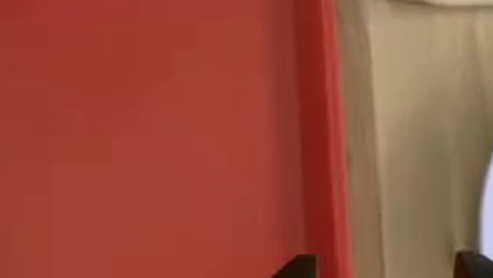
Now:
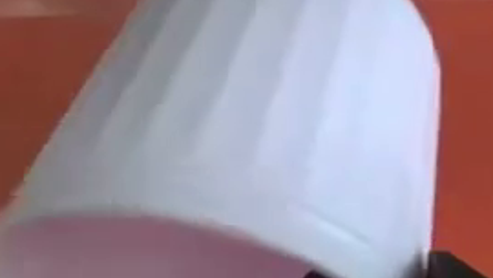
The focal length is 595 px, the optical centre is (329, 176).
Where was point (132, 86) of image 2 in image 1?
out of view
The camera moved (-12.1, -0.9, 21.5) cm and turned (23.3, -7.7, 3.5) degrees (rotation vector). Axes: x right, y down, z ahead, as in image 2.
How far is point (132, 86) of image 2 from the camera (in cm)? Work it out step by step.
In image 1: out of view, so can't triangulate
Depth by eye: about 10.0 cm
